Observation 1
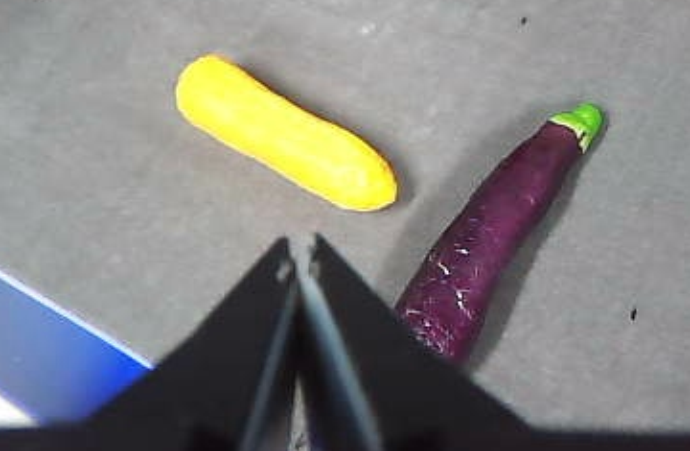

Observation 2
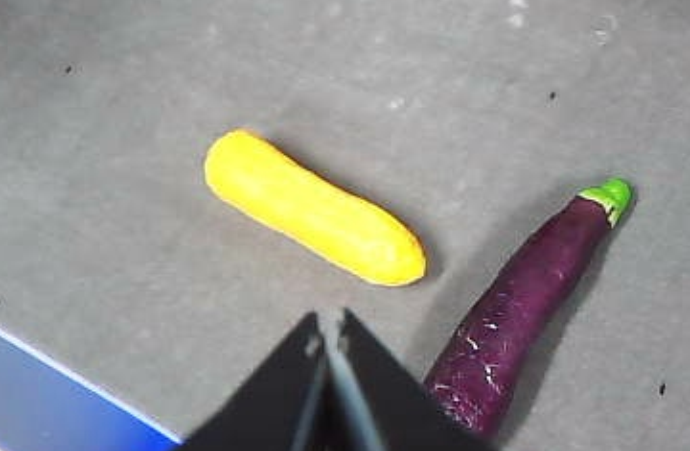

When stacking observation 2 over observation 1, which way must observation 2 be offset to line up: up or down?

Up

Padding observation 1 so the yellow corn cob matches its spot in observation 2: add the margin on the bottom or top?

Top

